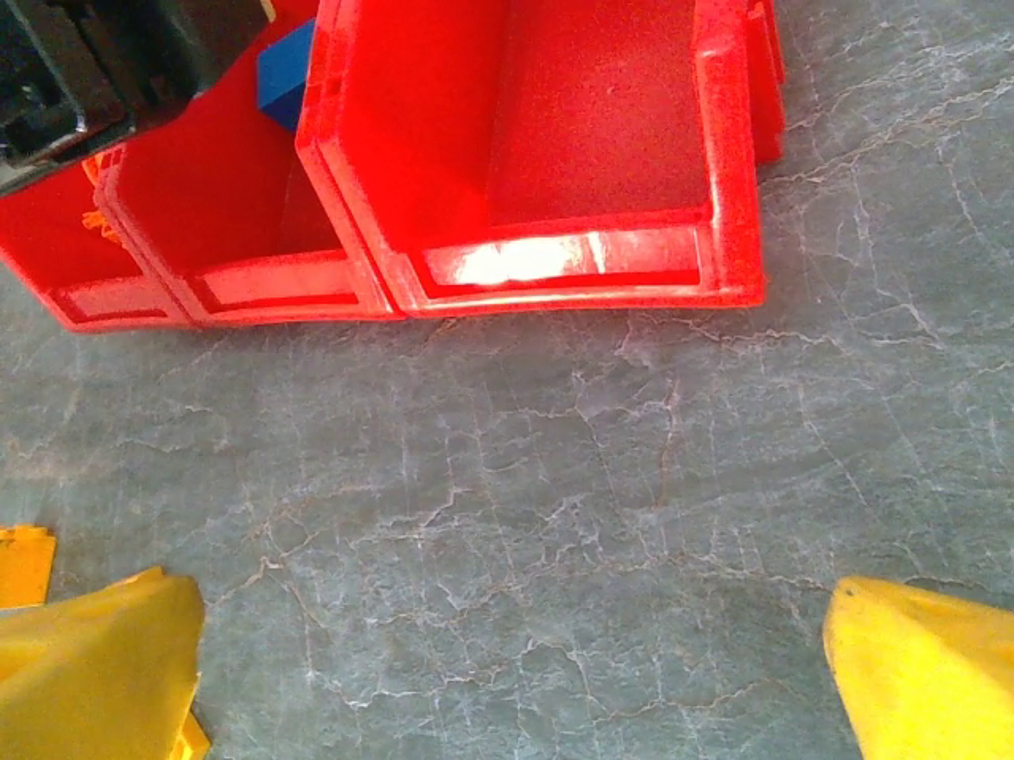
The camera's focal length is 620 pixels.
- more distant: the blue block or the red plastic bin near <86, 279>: the red plastic bin
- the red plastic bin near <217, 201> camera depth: 27.7 centimetres
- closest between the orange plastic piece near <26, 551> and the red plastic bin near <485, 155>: the red plastic bin
